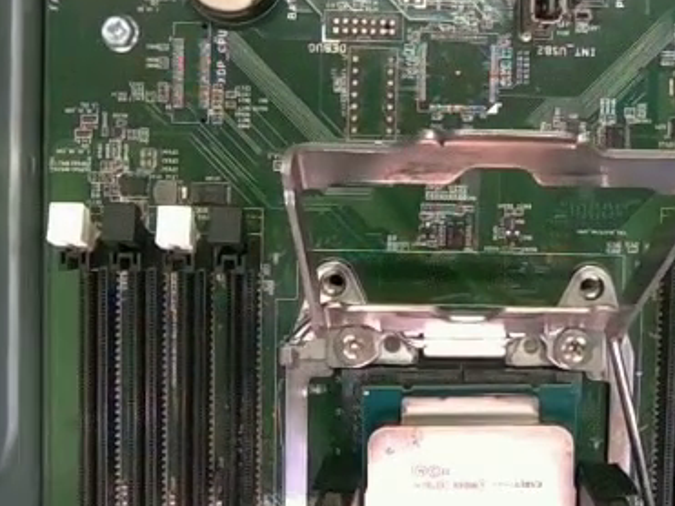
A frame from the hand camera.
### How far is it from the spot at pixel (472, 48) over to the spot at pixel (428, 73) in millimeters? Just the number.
11

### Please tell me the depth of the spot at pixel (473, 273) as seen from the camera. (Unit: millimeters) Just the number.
157

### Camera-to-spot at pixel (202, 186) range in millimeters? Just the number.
161

